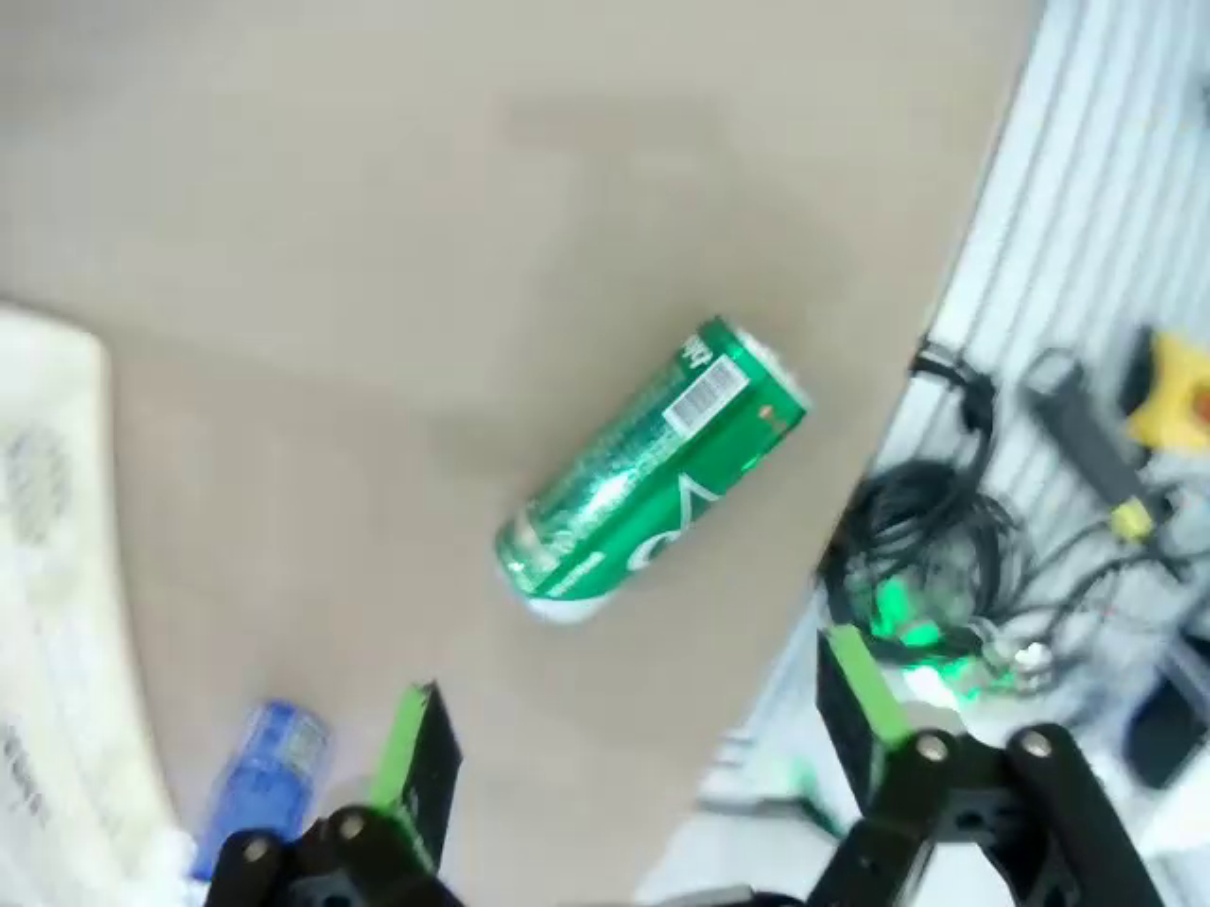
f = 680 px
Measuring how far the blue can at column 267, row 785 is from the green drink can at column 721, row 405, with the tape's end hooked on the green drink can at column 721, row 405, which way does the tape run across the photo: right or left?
Left
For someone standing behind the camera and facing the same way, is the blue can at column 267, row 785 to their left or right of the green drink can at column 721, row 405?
Left
